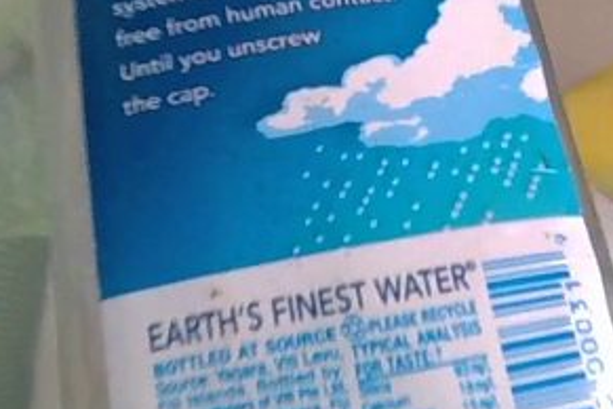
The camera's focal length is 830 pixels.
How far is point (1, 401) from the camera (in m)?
0.312
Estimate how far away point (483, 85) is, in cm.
7.3
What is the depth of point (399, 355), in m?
0.065
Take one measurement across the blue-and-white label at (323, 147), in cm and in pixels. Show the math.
True size ≈ 4.0 cm
Opposite edges: (94, 207), (546, 89)
Apparent size = √((546 − 94)² + (207 − 89)²) = 467 px
